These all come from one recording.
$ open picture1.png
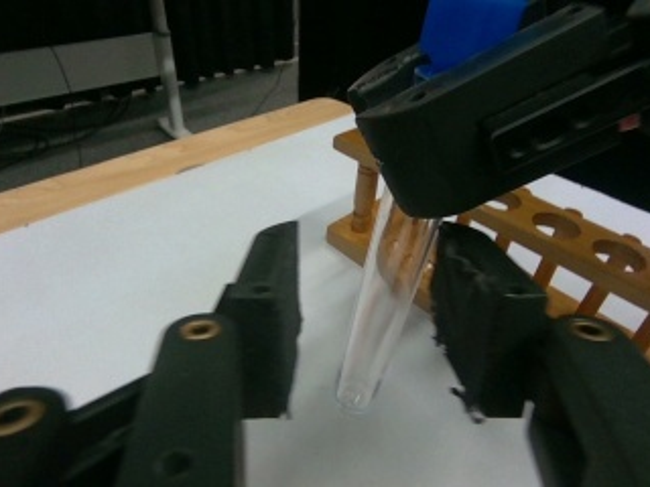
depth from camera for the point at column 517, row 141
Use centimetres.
About 6.1 cm
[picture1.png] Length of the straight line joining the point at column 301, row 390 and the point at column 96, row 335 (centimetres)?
About 12.3 cm
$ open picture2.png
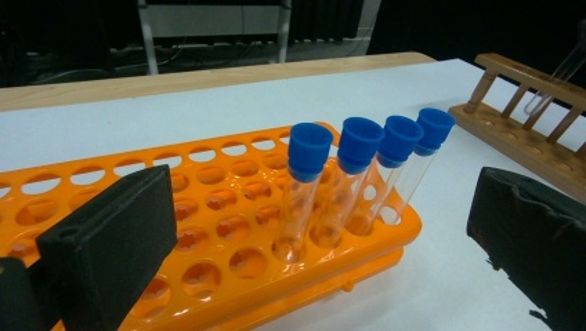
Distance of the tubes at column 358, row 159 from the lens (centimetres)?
About 11.9 cm
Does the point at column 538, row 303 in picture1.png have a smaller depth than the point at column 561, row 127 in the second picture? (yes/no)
Yes
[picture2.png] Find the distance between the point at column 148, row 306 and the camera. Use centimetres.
About 12.7 cm
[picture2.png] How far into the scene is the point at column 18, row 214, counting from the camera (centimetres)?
About 15.3 cm
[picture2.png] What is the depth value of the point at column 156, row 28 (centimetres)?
About 148.5 cm
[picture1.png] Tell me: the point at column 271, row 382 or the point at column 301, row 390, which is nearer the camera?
The point at column 271, row 382
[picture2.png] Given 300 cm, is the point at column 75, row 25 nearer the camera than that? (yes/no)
Yes
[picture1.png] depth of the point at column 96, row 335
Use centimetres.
About 25.2 cm
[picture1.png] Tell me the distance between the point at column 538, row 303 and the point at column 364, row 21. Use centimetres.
About 127.5 cm
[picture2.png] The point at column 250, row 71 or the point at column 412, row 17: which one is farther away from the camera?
The point at column 412, row 17
